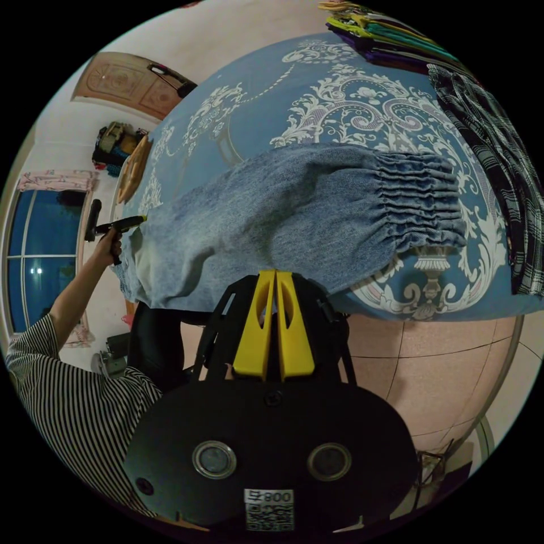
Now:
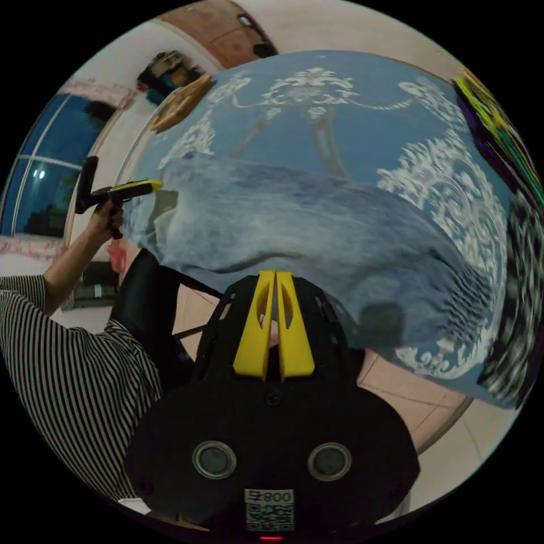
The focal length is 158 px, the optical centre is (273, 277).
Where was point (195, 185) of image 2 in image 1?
[152, 235]
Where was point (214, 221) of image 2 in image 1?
[169, 255]
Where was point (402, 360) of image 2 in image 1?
[381, 308]
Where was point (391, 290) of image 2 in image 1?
[303, 233]
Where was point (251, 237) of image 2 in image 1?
[189, 253]
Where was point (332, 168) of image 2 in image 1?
[234, 165]
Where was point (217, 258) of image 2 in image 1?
[178, 284]
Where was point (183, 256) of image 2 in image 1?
[159, 294]
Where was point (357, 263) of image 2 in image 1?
[253, 226]
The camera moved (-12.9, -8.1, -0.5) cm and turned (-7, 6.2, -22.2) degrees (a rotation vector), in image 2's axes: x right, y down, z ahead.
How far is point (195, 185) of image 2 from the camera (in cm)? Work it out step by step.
Same point in image 1: (152, 235)
Lens distortion: too large to triangulate
Estimated depth ~ 35.9 cm
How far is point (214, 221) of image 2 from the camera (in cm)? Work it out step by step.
Same point in image 1: (169, 255)
Lens distortion: too large to triangulate
Estimated depth ~ 32.0 cm
